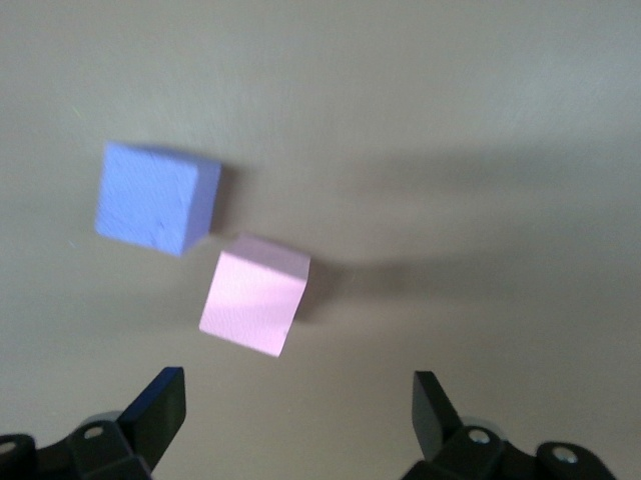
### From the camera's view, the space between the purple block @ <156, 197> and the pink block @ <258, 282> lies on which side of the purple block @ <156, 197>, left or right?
right

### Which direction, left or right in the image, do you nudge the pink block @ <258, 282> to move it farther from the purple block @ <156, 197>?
right

